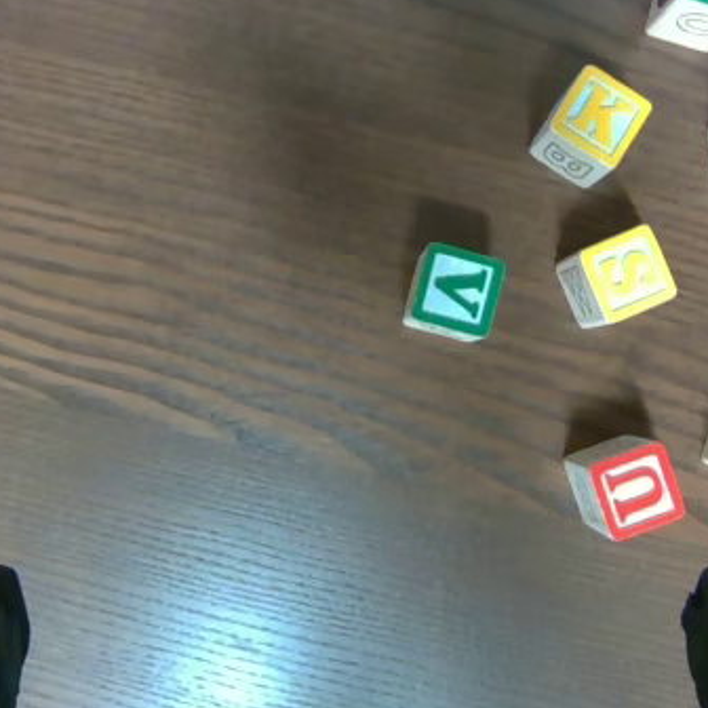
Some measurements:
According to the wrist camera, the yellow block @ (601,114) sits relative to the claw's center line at 4.4 centimeters up.
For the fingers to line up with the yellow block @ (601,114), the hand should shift 9.6 centimeters to the right.
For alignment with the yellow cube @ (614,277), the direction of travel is right.
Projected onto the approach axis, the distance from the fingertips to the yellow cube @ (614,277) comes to 17.6 centimeters.
